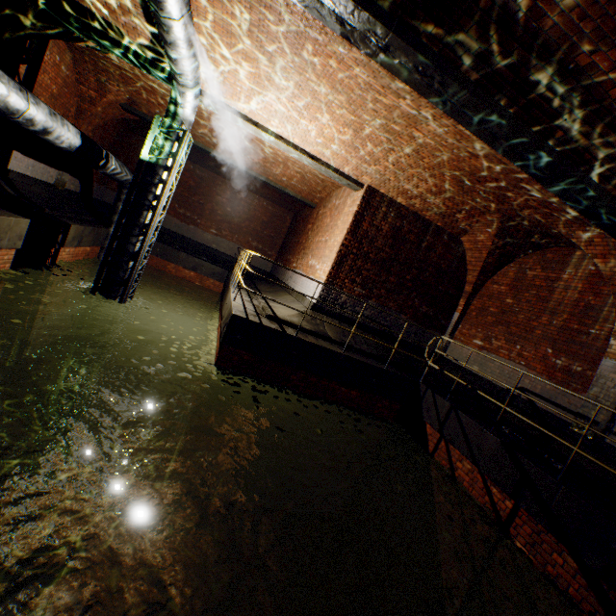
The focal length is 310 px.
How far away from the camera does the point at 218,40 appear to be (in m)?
5.92

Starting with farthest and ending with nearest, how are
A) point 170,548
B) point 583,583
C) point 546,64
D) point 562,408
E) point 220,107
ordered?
point 220,107 → point 562,408 → point 170,548 → point 583,583 → point 546,64

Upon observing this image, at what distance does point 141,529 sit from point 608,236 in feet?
36.3

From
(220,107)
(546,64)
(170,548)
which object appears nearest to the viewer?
(546,64)

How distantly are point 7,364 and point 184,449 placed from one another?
232 inches

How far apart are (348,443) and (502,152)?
689cm

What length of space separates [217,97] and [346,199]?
4578 millimetres

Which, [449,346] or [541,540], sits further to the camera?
[449,346]

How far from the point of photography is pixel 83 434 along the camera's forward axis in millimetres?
8430

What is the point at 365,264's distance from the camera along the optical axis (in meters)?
9.38

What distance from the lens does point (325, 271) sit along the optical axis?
928cm

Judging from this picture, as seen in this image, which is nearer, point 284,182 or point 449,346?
point 449,346

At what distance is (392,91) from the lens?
503 centimetres

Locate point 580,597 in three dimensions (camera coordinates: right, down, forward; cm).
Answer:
(355, 376, 401)

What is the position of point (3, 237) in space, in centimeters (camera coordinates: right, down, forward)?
(-613, -142, 620)

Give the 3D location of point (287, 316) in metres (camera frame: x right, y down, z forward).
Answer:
(-0.54, 0.22, 8.11)

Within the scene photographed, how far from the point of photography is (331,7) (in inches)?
142

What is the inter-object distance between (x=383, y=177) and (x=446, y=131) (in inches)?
118

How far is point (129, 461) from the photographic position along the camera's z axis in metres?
7.80

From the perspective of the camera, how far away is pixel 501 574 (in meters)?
4.87

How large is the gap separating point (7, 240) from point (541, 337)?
12.4 m

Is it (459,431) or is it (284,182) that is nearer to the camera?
(459,431)

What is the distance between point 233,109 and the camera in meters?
7.75
